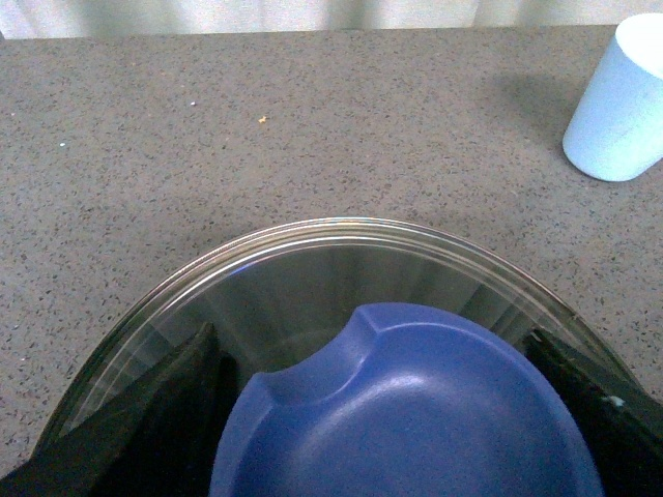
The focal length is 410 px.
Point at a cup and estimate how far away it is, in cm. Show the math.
Pixel: (622, 104)
Opposite edges: (612, 37), (612, 181)
Apparent size = 181 - 37 = 144 px
True size ~ 9.1 cm
Depth = focal length * true size / apparent size = 410 * 9.1 / 144 = 25.9 cm
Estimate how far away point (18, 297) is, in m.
0.217
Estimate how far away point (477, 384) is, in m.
0.073
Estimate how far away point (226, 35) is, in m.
0.364
